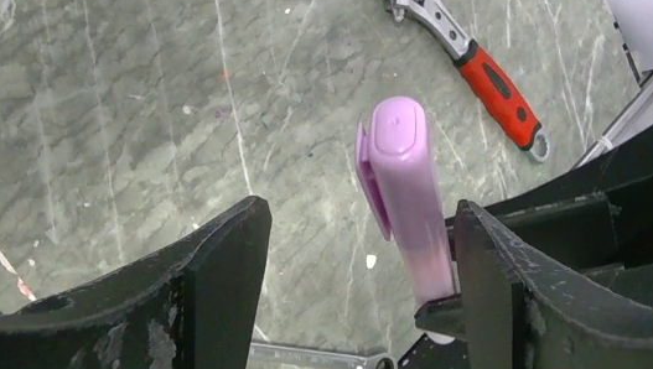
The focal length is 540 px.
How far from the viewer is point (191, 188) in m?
0.322

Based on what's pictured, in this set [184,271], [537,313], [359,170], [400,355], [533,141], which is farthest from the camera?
[533,141]

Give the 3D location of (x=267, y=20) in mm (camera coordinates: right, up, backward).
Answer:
(-39, 109, -352)

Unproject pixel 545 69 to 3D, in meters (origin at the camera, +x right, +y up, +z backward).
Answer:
(0.215, 0.112, -0.498)

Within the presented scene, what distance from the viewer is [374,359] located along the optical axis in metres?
0.370

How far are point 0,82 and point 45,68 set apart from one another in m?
0.021

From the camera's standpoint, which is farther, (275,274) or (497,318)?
(275,274)

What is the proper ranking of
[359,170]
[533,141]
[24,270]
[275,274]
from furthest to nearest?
[533,141] → [275,274] → [24,270] → [359,170]

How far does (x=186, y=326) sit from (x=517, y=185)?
1.381ft

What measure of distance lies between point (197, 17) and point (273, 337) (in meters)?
0.201

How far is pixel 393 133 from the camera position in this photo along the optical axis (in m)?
0.125

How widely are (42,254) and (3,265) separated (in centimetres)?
1.7

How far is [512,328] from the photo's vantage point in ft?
0.268

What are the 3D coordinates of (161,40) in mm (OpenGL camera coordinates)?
(-95, 85, -317)

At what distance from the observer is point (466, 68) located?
0.431 meters

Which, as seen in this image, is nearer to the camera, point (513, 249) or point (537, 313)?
point (537, 313)

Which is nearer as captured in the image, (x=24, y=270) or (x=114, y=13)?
(x=24, y=270)

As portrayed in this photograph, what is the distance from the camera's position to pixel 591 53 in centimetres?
54.3

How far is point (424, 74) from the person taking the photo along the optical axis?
0.418 metres

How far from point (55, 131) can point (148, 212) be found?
0.205 ft

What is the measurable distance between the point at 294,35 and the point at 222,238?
273 mm

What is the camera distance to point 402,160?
123mm

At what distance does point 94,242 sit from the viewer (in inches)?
11.62
